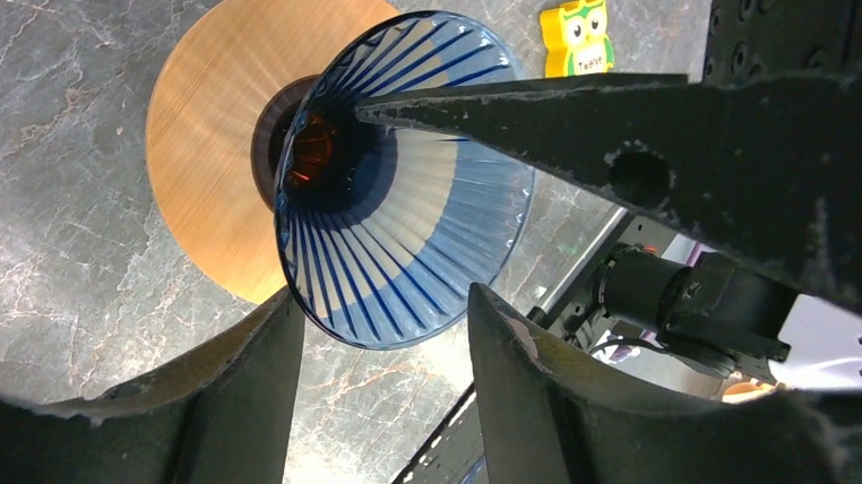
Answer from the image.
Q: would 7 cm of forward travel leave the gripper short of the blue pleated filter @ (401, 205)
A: no
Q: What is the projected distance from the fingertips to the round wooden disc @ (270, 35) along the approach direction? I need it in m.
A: 0.072
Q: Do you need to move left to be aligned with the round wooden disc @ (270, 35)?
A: yes
